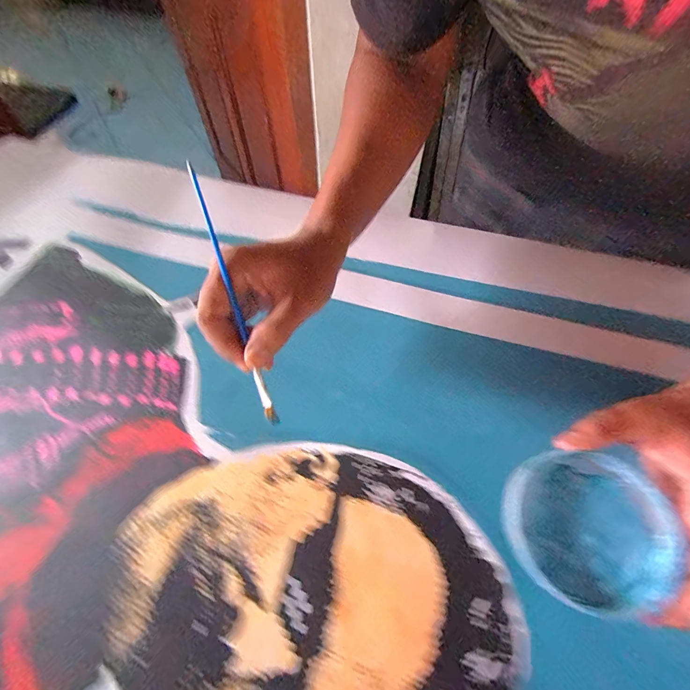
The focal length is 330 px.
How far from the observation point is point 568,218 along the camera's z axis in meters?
0.373

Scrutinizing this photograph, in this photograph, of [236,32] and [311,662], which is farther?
[236,32]

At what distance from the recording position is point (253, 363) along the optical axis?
0.205 metres

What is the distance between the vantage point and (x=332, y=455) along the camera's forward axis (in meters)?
0.261

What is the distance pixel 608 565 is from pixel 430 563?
4.25 inches

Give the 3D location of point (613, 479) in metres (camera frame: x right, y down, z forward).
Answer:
(0.180, 0.090, 0.221)

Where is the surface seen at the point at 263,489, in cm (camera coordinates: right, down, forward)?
(-6.1, 10.9, 24.9)

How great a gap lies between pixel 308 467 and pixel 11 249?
40.7cm

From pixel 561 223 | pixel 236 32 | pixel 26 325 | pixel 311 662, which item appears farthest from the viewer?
pixel 236 32

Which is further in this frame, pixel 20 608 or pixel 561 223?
pixel 561 223

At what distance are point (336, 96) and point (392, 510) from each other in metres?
0.771

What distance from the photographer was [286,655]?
7.93 inches

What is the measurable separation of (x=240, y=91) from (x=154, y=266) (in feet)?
1.695

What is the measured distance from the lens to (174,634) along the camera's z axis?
20.6 cm

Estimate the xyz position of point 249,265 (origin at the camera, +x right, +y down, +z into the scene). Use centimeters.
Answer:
(-6.1, -5.1, 21.2)

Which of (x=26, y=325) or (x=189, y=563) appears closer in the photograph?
(x=189, y=563)

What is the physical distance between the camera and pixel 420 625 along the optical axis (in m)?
0.209

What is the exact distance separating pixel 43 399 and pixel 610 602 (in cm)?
43.2

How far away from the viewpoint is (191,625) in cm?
20.8

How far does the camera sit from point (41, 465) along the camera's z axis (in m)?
0.255

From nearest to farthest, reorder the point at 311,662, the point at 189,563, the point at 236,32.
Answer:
1. the point at 311,662
2. the point at 189,563
3. the point at 236,32

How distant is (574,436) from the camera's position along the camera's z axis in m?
0.227

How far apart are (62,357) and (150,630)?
23.5 centimetres
